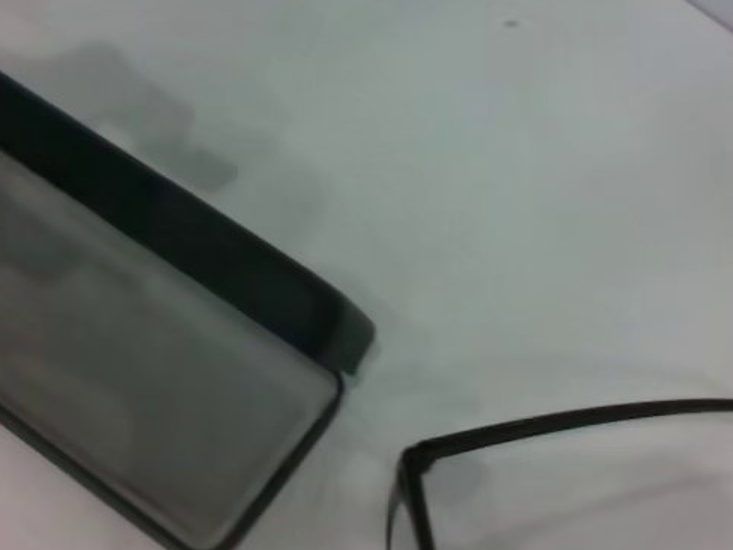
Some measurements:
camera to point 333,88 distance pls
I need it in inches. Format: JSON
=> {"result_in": 13.3}
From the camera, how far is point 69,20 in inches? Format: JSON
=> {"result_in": 13.3}
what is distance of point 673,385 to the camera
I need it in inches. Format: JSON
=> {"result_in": 11.4}
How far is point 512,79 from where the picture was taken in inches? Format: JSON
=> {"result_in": 13.9}
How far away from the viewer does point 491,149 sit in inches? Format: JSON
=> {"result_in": 13.1}
